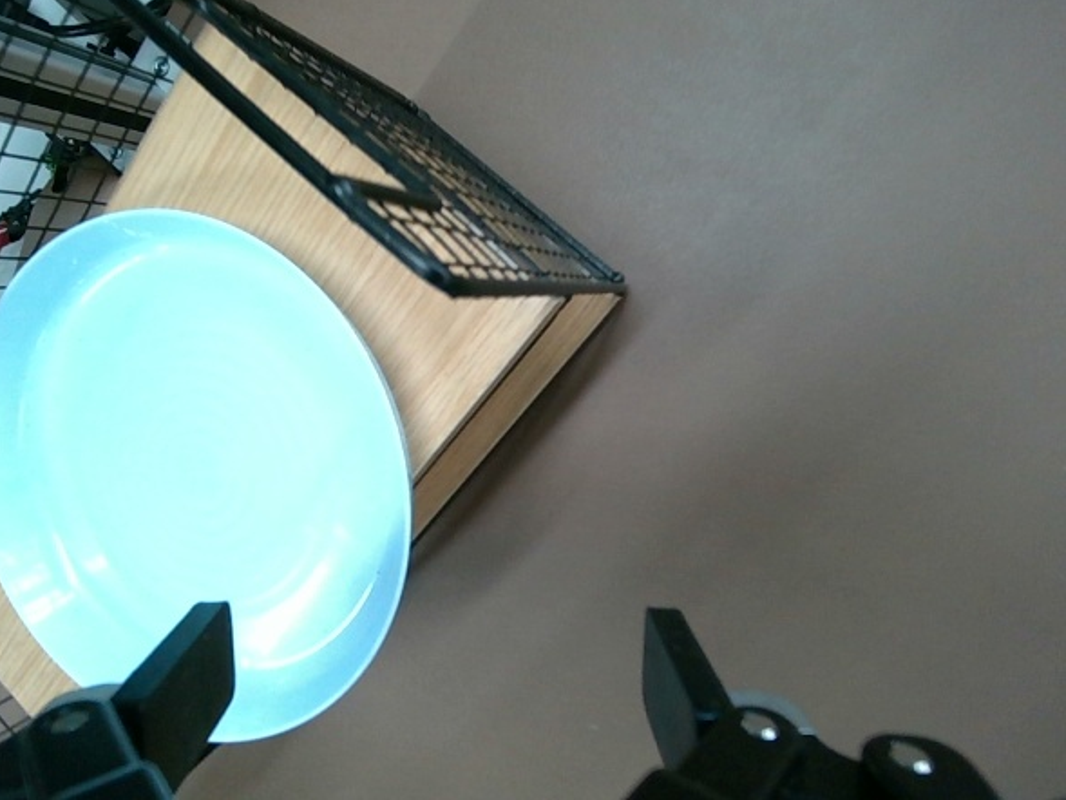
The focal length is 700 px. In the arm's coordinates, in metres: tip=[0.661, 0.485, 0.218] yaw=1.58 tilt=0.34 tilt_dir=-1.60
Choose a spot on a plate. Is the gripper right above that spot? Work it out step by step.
Plate: at (183, 429)
Spot straight below the gripper: (609, 437)
Gap right in the picture: about -0.126 m
Gap up in the picture: about 0.029 m
Picture right, in the arm's axes = (cos(yaw), sin(yaw)) = (cos(1.58), sin(1.58)) = (-0.009, 1.000)
Picture up, in the arm's axes = (-sin(yaw), cos(yaw)) = (-1.000, -0.009)
Move = gap right * picture right + gap up * picture up = -0.126 * (-0.009, 1.000) + 0.029 * (-1.000, -0.009) = (-0.028, -0.126) m
Goal = tip + move = (0.661, 0.485) + (-0.028, -0.126) = (0.633, 0.359) m
Length of the move = sqrt((-0.028)^2 + (-0.126)^2) = 0.129 m
Lined up (within 0.02 m)? 0.129 >= 0.02, so no
